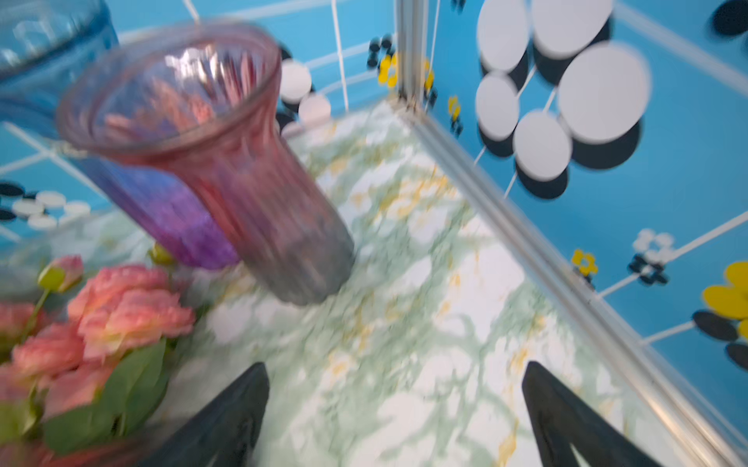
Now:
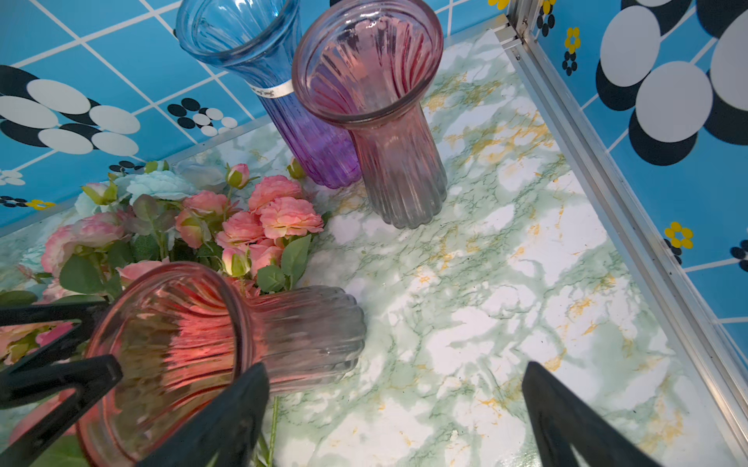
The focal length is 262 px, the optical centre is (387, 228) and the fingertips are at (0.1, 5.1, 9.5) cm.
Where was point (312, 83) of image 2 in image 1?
[103, 119]
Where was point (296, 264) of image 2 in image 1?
[138, 390]
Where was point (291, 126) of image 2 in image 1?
[128, 195]
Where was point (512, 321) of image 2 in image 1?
[451, 398]
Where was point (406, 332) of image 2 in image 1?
[318, 455]
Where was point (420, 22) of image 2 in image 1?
[249, 40]
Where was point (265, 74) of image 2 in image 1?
[44, 116]
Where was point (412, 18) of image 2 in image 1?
[239, 40]
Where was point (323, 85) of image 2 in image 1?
[121, 119]
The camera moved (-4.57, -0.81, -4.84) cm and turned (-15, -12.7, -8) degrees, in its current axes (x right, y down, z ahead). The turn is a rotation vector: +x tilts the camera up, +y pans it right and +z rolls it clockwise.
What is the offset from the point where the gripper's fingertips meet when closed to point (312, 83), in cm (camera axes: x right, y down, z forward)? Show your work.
Match in image 1: (103, 119)
Lens distortion: small
Without the rotation = (103, 119) rotated by (15, 12.7, 8) degrees = (194, 23)
Shift in x = 194 - 312 = -118 px
Pixels from centre = 194 - 387 = -193 px
Depth = (focal length * move right - pixels from centre * move ahead) / shift = (262 * (-4.57) - (-193) * (-4.84)) / (-118) = (-1197.34 - 934.12) / (-118) = -2131.46 / (-118) = 18.1 cm
Right of the camera ~ -5.2 cm
Down from the camera ~ -9.4 cm
Offset = (right, down, depth) - fingertips = (-5.2, -9.4, 18.1) - (0.1, 5.1, 9.5) = (-5.3, -14.5, 8.6) cm
Would the fingertips close on that exact spot? no
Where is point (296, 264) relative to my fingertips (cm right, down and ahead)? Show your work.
Match in image 1: (138, 390)
Lens distortion: small
Without the rotation = (138, 390) rotated by (15, 12.7, 8) degrees = (236, 267)
Shift in x = 236 - 296 = -60 px
Pixels from centre = 236 - 387 = -151 px
Depth = (focal length * move right - pixels from centre * move ahead) / shift = (262 * (-4.57) - (-151) * (-4.84)) / (-60) = (-1197.34 - 730.84) / (-60) = -1928.18 / (-60) = 32.1 cm
Right of the camera ~ -11.3 cm
Down from the camera ~ 4.1 cm
Offset = (right, down, depth) - fingertips = (-11.3, 4.1, 32.1) - (0.1, 5.1, 9.5) = (-11.4, -1.0, 22.6) cm
Would the fingertips close on that exact spot? no
